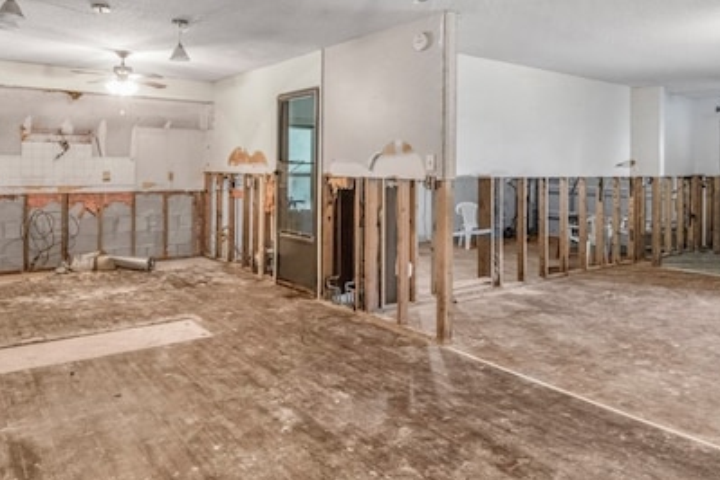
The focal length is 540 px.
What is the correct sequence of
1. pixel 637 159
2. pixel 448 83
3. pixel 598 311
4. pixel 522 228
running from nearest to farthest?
1. pixel 448 83
2. pixel 598 311
3. pixel 522 228
4. pixel 637 159

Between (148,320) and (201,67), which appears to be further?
(201,67)

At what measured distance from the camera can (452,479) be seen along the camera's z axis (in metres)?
2.60

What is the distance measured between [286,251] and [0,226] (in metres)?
3.80

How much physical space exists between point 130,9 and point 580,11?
3.86 m

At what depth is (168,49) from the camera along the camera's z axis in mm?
5931

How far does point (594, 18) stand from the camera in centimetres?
468

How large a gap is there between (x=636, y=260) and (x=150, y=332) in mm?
7279

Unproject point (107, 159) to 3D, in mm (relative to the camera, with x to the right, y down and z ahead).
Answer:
(-3728, -1194, 7671)

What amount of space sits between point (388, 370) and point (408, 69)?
104 inches

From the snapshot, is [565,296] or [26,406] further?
[565,296]

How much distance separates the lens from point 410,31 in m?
4.74

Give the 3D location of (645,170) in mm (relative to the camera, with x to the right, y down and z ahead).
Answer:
(4542, -1143, 8686)

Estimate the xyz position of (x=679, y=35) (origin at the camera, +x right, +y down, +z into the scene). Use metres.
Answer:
(3.14, -2.03, 5.22)

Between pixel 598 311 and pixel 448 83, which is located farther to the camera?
pixel 598 311

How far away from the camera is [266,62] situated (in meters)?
6.67

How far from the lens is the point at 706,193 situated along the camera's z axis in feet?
32.0

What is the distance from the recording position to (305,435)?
2.96m

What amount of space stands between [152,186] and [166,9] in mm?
4214

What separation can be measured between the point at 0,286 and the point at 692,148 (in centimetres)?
1105

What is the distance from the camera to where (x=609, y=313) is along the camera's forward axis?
5.62m

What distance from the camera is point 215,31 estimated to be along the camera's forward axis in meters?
5.13

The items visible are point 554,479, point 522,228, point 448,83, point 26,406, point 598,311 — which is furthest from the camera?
point 522,228
